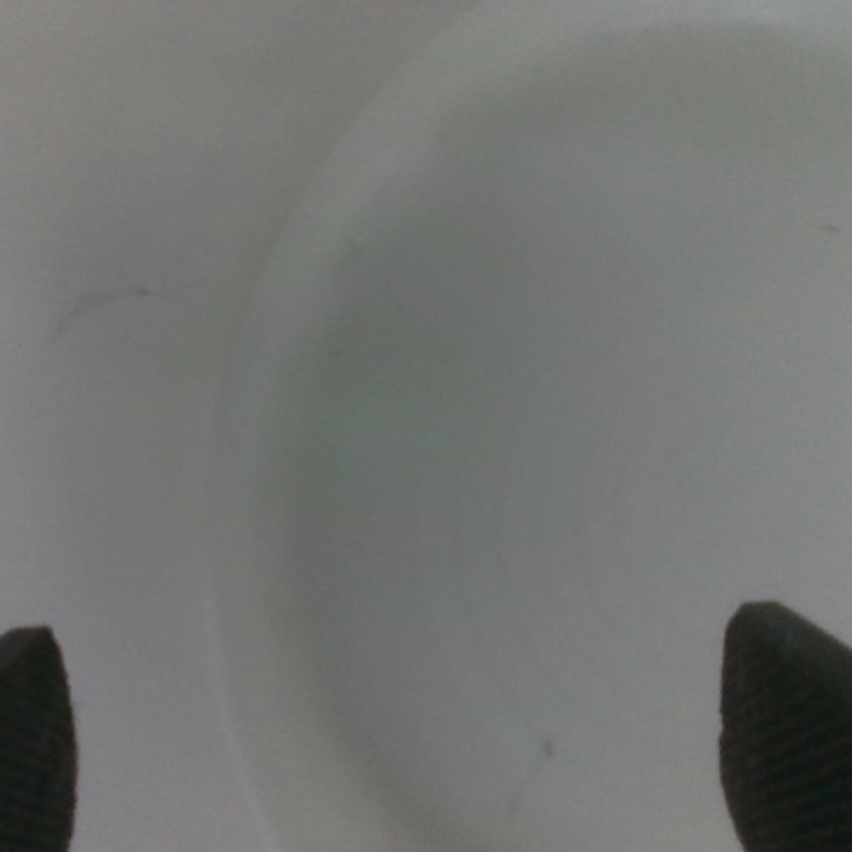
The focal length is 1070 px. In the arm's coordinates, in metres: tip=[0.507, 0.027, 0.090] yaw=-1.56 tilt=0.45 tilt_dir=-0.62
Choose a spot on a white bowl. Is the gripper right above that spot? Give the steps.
White bowl: pixel (699, 405)
Going straight down, the gripper lands at: (299, 620)
Offset right in the image ≈ 0.071 m
Offset up in the image ≈ 0.033 m
Image right, in the arm's axes = (cos(yaw), sin(yaw)) = (cos(-1.56), sin(-1.56)) = (0.011, -1.000)
Image up, in the arm's axes = (-sin(yaw), cos(yaw)) = (1.000, 0.011)
Move = offset right * image right + offset up * image up = 0.071 * (0.011, -1.000) + 0.033 * (1.000, 0.011) = (0.034, -0.071) m
Goal = tip + move = (0.507, 0.027) + (0.034, -0.071) = (0.541, -0.044) m
Distance to move = sqrt(0.034^2 + (-0.071)^2) = 0.079 m
Lined up (within 0.02 m)? 0.079 >= 0.02, so no
